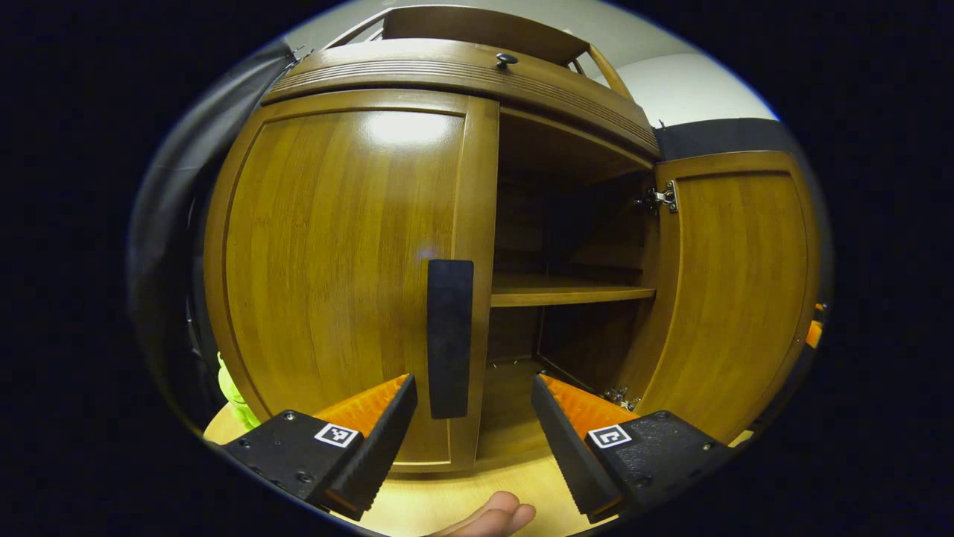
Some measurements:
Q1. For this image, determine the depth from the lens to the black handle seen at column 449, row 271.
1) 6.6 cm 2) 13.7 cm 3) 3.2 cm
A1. 2

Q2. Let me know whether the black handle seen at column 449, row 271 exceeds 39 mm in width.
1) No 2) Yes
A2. 1

